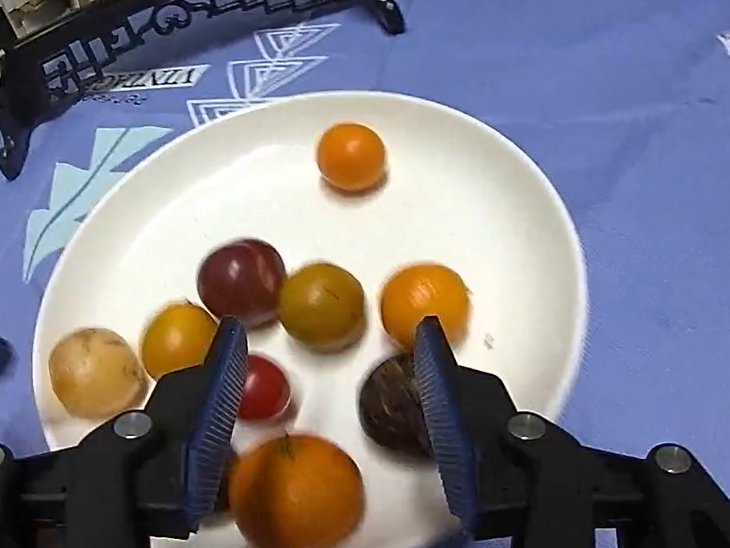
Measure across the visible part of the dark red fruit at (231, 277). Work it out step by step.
Real size ≈ 3.6 cm
Edges: (198, 270), (279, 289)
Apparent size = √((279 - 198)² + (289 - 270)²) = 83 px
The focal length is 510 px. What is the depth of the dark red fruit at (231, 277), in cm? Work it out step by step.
Distance = focal length · real size / apparent size = 510 · 3.6 / 83 = 22.1 cm
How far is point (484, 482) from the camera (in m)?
0.07
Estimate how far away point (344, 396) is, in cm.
19.7
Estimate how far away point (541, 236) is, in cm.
20.7
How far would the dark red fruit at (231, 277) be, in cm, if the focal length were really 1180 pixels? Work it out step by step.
Distance = focal length · real size / apparent size = 1180 · 3.6 / 83 = 51.2 cm
